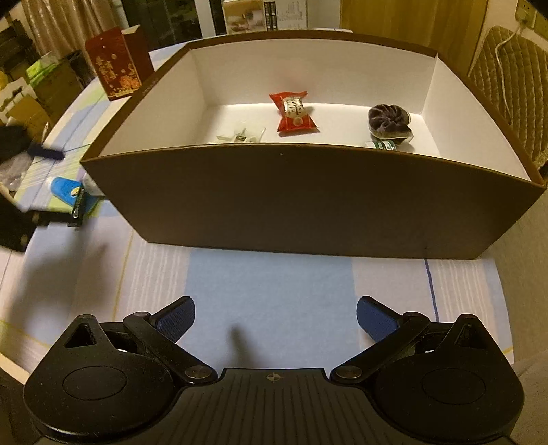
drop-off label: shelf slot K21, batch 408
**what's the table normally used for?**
It gives a flat surface to put things on or work at.

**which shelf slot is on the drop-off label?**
K21

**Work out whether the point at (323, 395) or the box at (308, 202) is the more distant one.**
the box at (308, 202)

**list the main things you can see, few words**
open box, small items, table, black gripper fingers

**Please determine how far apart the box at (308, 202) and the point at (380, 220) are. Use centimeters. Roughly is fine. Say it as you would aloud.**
five centimetres

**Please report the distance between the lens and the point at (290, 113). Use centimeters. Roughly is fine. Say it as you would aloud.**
twenty-nine centimetres

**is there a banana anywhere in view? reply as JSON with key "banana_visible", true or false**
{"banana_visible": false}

